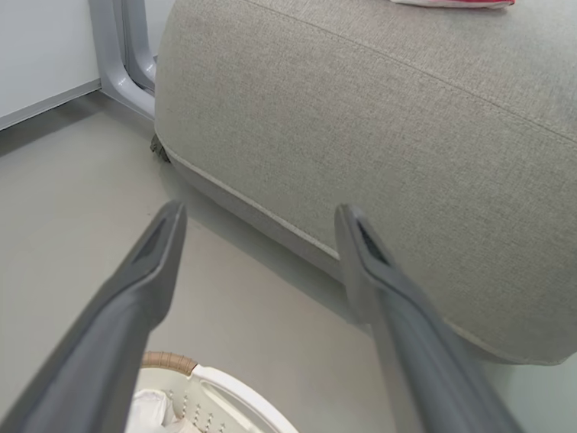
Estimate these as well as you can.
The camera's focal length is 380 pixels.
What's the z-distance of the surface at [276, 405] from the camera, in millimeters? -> 422 millimeters.
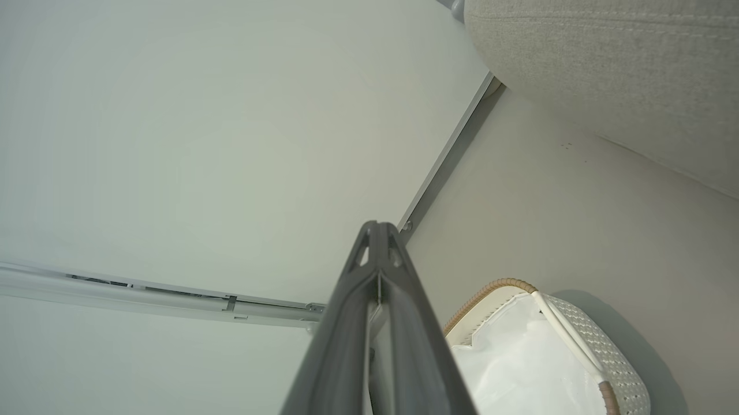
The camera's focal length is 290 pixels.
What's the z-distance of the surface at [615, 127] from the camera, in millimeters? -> 266 millimeters.
